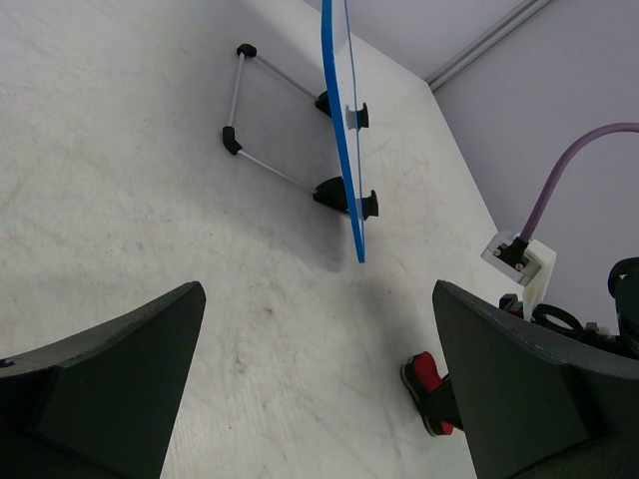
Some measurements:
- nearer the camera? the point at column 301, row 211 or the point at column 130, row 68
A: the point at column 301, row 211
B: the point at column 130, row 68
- B
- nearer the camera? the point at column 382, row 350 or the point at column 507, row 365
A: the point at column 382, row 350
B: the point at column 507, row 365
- B
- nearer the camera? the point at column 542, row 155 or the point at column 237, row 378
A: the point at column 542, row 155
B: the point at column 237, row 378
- B
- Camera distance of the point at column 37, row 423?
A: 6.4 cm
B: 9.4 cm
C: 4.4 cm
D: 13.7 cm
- A
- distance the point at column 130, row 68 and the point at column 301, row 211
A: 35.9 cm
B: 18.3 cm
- B
